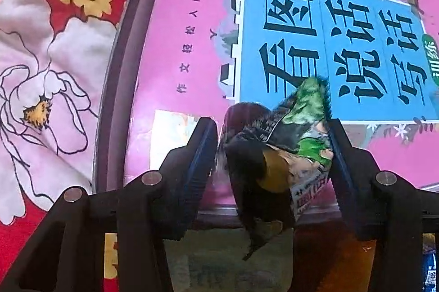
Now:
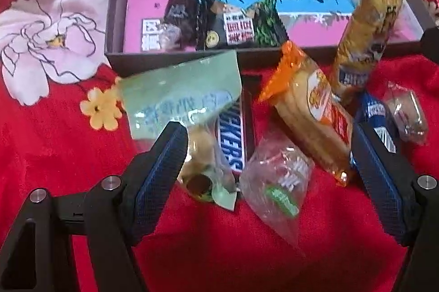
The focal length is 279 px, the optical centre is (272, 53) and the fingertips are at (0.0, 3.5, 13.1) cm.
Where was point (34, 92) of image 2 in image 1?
[6, 206]
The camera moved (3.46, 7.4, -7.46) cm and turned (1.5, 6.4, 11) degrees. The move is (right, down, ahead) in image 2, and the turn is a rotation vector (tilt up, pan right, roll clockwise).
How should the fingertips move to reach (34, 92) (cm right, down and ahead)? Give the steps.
Match in image 1: (6, 206)
Lens distortion: too large to triangulate
Depth by eye ~ 13.0 cm
Right of the camera ~ -15.4 cm
Down from the camera ~ 2.5 cm
Offset = (right, down, depth) - fingertips = (-15.4, 2.5, 13.0) - (0.0, 3.5, 13.1) = (-15.4, -1.0, -0.1) cm
Between the fingers? no
